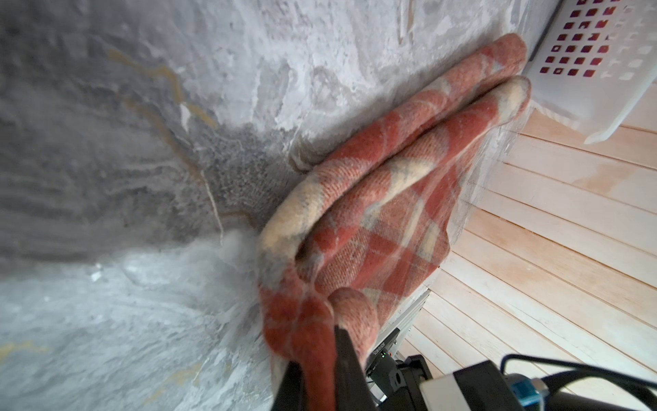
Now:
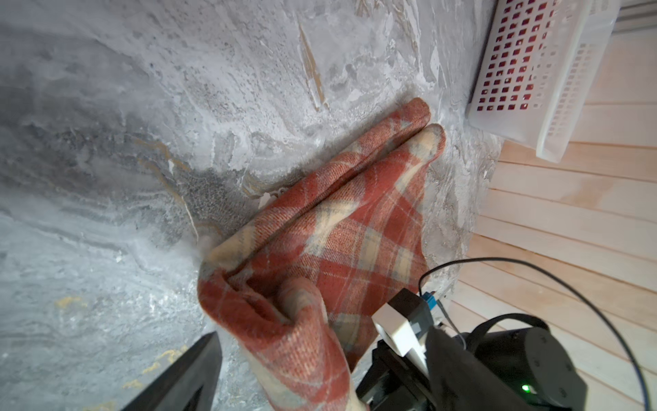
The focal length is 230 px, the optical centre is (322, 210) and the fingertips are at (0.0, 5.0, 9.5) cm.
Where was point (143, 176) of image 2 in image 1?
[134, 133]
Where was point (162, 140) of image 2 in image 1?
[169, 62]
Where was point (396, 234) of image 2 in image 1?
[434, 207]
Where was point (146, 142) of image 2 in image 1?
[137, 61]
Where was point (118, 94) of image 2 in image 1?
out of view
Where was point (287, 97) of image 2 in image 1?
[371, 10]
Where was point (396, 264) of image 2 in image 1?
[424, 240]
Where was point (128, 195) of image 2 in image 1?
[106, 169]
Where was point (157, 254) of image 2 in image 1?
[162, 262]
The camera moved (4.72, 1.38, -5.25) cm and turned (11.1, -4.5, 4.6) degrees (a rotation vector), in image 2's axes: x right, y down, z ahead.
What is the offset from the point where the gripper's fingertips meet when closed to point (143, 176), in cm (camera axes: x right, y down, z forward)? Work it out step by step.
In image 1: (134, 133)
Lens distortion: small
With the camera's turn undone = (134, 133) rotated by (-11.1, 4.5, -4.6) degrees = (165, 196)
Disparity in x = 165 - 143 = 22 px
Pixels from centre = 165 - 322 = -157 px
Depth = (focal length × move right - pixels from centre × move ahead) / disparity = (230 × 4.72 - (-157) × (-5.25)) / 22 = (1085.6 - 824.25) / 22 = 261.35 / 22 = 11.9 cm
Right of the camera = (x - centre x) × depth / focal length = (143 - 322) × 11.9 / 230 = -9.3 cm
Down from the camera = (y - centre y) × depth / focal length = (176 - 210) × 11.9 / 230 = -1.8 cm
Offset = (right, down, depth) - fingertips = (-9.3, -1.8, 11.9) - (0.0, 5.0, 9.5) = (-9.3, -6.8, 2.4) cm
Between the fingers? no
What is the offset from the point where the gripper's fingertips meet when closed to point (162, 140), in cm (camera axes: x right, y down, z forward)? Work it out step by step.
In image 1: (169, 62)
Lens distortion: small
With the camera's turn undone = (169, 62) rotated by (-11.1, 4.5, -4.6) degrees = (198, 134)
Disparity in x = 198 - 162 = 36 px
Pixels from centre = 198 - 322 = -124 px
Depth = (focal length × move right - pixels from centre × move ahead) / disparity = (230 × 4.72 - (-124) × (-5.25)) / 36 = (1085.6 - 651) / 36 = 434.6 / 36 = 12.1 cm
Right of the camera ≈ -8.4 cm
Down from the camera ≈ -3.5 cm
Offset = (right, down, depth) - fingertips = (-8.4, -3.5, 12.1) - (0.0, 5.0, 9.5) = (-8.4, -8.5, 2.6) cm
Between the fingers? no
